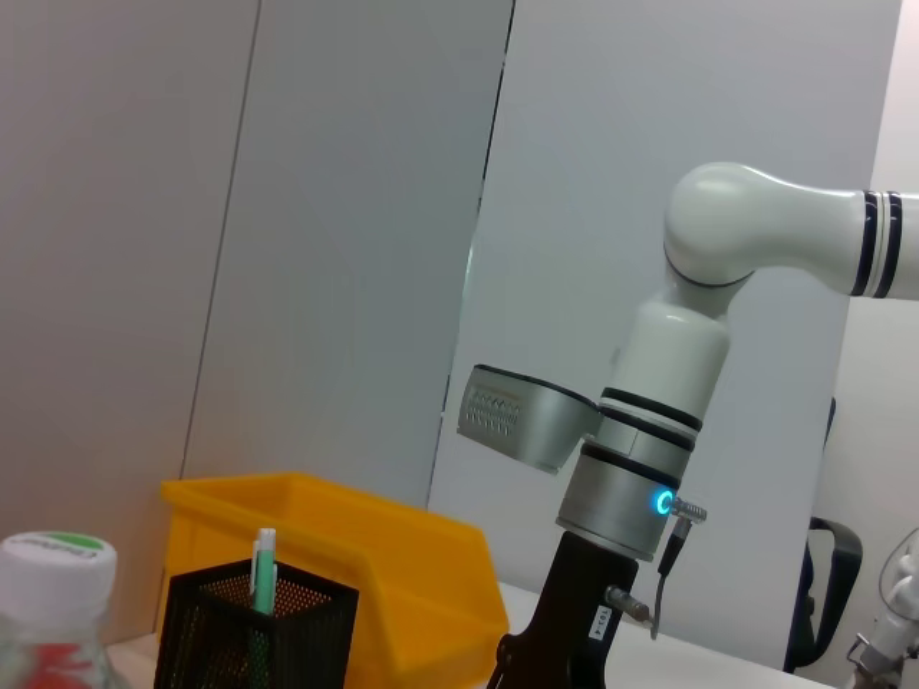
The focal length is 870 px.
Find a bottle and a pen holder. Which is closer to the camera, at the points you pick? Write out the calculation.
Bottle: at (55, 574), depth ≈ 23.8 cm
Pen holder: at (218, 645), depth ≈ 43.3 cm
Depths: 23.8 < 43.3
Closer: bottle
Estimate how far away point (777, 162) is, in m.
0.888
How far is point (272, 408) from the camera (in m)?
0.732
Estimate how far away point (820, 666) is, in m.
2.290
